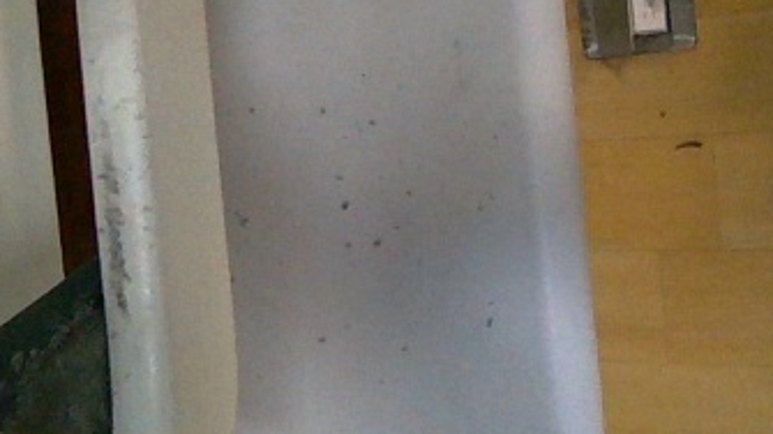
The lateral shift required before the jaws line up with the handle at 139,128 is 0.04 m to the left.
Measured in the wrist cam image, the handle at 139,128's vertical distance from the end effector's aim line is 0.02 m up.
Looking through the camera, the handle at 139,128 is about 0.09 m away.
